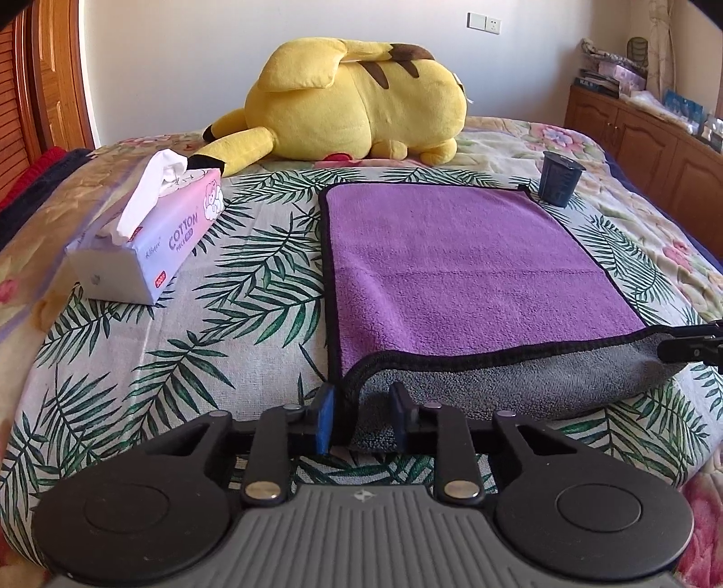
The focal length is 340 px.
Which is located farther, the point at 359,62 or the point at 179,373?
the point at 359,62

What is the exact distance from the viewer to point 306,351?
20.4cm

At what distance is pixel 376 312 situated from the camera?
220 millimetres

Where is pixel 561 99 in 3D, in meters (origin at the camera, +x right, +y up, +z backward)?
(1.084, 1.177, -1.336)

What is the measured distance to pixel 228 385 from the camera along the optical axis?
0.580 ft

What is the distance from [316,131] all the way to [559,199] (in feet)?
1.235

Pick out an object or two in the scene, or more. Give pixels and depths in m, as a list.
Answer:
- bed [149, 344]: 0.198 m
- towel [470, 276]: 0.263 m

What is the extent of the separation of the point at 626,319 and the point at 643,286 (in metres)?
0.102

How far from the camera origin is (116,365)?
0.183 metres

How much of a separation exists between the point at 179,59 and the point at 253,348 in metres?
1.622

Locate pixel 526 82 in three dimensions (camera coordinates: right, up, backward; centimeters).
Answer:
(83.4, 119.4, -128.2)

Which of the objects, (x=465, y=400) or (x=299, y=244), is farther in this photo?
(x=299, y=244)

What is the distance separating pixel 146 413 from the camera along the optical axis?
0.159 m

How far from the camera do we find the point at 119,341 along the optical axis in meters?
0.197

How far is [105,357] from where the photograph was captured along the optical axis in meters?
0.186

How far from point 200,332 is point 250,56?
59.16 inches

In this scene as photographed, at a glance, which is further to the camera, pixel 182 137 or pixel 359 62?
pixel 182 137

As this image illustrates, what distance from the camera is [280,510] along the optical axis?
5.4 cm
